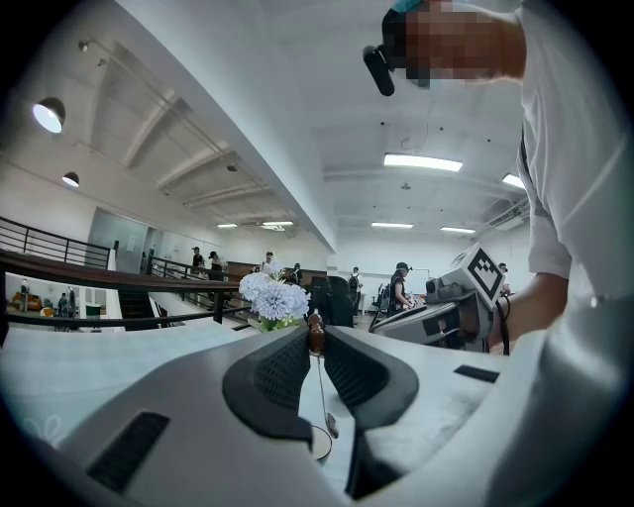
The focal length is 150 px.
The distance from the spoon at 315,336 to the spot at pixel 336,147 is 11.2 ft.
A string stretched from the spot at pixel 411,135 to the spot at pixel 319,281 would measure 10.5 ft.
A straight line from the spot at pixel 323,232 to the spot at pixel 343,262 would be 7.2 ft long.
From the viewpoint of this photo, the spot at pixel 323,232 is 12.5 ft away.
The z-distance from the camera to the spoon at 315,336 is 0.3 ft.
In camera coordinates, the spot at pixel 357,243 has a depth of 18.6 ft.
